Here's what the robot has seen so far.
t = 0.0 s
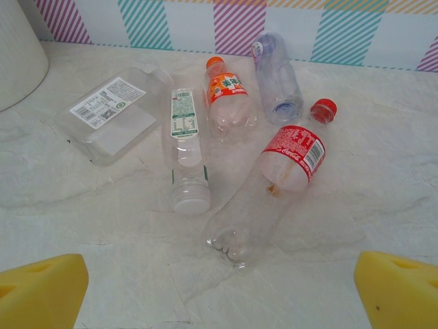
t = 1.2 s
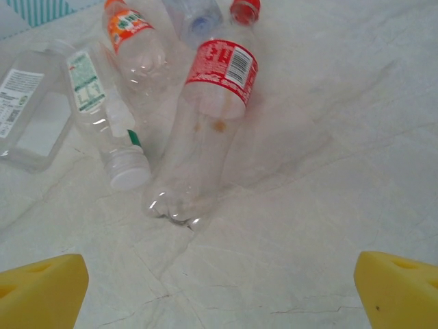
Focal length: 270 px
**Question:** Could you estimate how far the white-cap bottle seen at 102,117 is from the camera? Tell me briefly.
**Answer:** Somewhere near 25.8 centimeters.

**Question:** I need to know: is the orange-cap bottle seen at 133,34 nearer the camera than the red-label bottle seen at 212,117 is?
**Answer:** No

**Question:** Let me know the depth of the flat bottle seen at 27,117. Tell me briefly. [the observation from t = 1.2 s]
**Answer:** Roughly 29.6 centimeters.

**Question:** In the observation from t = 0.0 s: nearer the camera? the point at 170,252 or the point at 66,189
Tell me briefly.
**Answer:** The point at 170,252, it seems.

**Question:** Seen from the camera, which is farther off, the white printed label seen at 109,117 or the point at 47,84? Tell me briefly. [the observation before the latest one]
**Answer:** Looks like the point at 47,84.

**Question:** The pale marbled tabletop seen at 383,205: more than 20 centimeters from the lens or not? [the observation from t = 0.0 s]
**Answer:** Yes

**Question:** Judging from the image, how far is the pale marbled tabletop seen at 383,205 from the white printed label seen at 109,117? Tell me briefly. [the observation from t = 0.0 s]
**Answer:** Somewhere around 34.3 centimeters.

